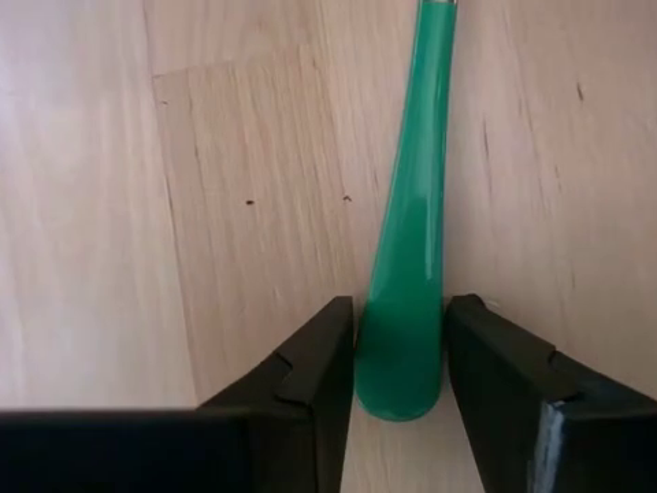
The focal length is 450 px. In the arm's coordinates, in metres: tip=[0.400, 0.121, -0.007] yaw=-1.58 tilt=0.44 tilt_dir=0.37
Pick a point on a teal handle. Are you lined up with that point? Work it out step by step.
Teal handle: at (400, 333)
Where the gripper would land: (399, 319)
Error right in the picture ≈ 0.001 m
Error up in the picture ≈ -0.002 m
Picture right, in the arm's axes = (cos(yaw), sin(yaw)) = (cos(-1.58), sin(-1.58)) = (-0.009, -1.000)
Picture up, in the arm's axes = (-sin(yaw), cos(yaw)) = (1.000, -0.009)
Move = error right * picture right + error up * picture up = 0.001 * (-0.009, -1.000) + (-0.002) * (1.000, -0.009) = (-0.002, -0.001) m
New position = tip + move = (0.400, 0.121) + (-0.002, -0.001) = (0.398, 0.120) m
Length of the move = sqrt((-0.002)^2 + (-0.001)^2) = 0.002 m
Lined up (within 0.02 m)? 0.002 < 0.02, so yes
